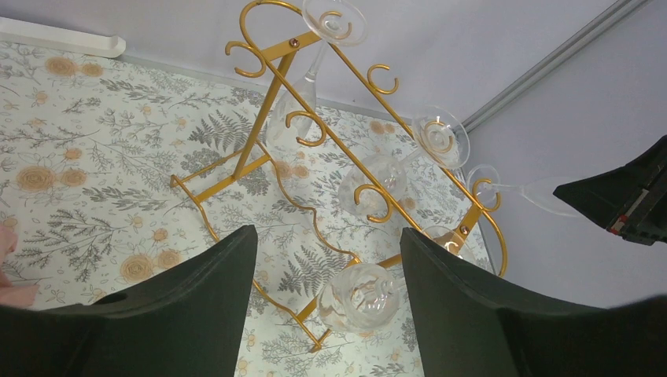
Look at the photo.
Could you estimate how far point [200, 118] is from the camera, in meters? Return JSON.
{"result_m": 0.607}
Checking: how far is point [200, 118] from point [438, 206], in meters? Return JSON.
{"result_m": 0.547}
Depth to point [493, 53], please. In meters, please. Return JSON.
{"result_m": 0.737}
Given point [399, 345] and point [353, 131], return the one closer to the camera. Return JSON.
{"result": "point [399, 345]"}
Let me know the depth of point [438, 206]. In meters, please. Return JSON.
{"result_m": 0.794}
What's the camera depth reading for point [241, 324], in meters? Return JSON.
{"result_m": 0.125}
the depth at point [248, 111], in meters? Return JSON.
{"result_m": 0.664}
